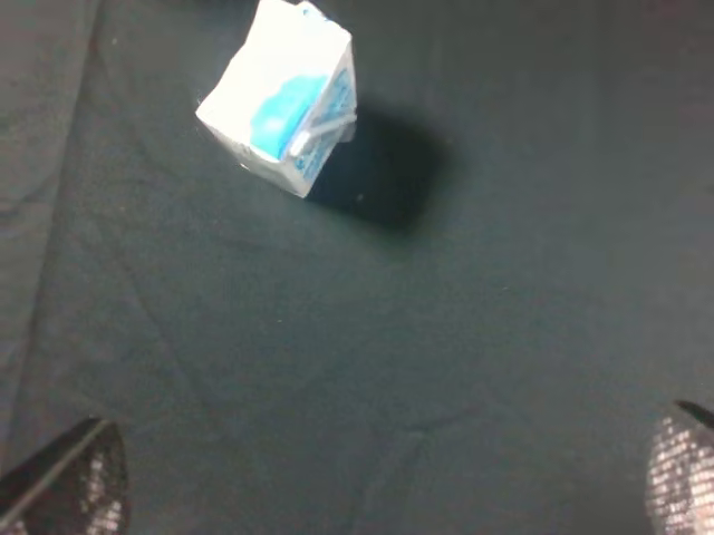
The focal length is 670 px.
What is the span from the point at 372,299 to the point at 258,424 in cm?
9.4

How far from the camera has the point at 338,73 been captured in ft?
0.980

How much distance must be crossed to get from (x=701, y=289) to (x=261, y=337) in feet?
0.814

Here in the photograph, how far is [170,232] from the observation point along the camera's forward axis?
388 mm

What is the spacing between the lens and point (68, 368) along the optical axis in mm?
380

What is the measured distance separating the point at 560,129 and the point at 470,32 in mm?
78

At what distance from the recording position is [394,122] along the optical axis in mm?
393

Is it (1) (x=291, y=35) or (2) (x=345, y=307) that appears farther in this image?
(2) (x=345, y=307)

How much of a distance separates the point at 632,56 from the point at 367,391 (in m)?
0.248

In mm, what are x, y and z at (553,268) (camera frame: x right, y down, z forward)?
(113, -2, 383)

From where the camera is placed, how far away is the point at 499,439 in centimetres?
37.3

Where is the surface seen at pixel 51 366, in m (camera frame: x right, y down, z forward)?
(-0.169, 0.053, 0.380)

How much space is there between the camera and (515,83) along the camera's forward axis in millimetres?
395

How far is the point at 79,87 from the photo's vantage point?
39.7cm

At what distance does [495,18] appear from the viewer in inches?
15.74

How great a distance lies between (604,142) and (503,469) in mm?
195

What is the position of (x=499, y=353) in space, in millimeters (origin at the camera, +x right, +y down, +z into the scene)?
(81, 46, 378)

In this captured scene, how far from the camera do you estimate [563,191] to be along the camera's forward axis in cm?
38.7

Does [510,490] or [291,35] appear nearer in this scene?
[291,35]

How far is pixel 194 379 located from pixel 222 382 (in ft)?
0.052

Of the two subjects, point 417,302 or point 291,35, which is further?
point 417,302
